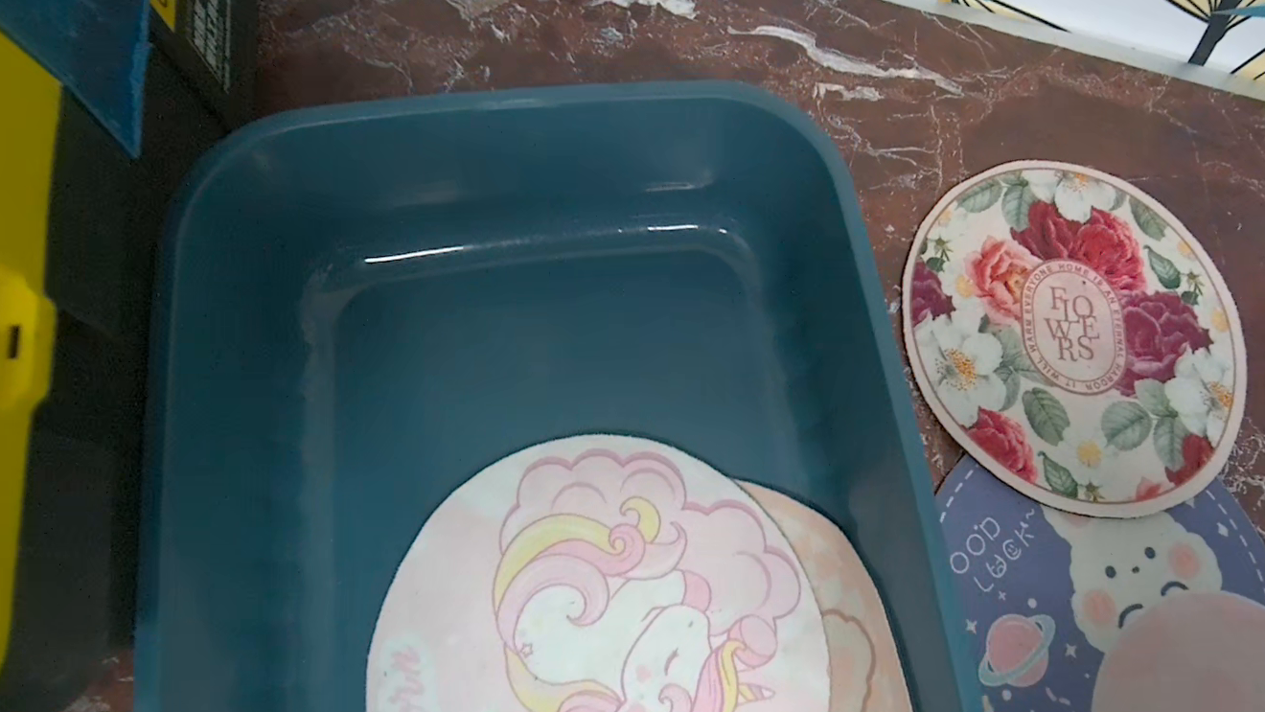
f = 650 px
From the lens, the rose-printed coaster at pixel x=1075, y=341 is about 321 mm away.
From the image, the width of the rose-printed coaster at pixel x=1075, y=341 is estimated at 180 mm.
The distance between the lens and the purple coaster at pixel x=1126, y=636 is 289 mm.
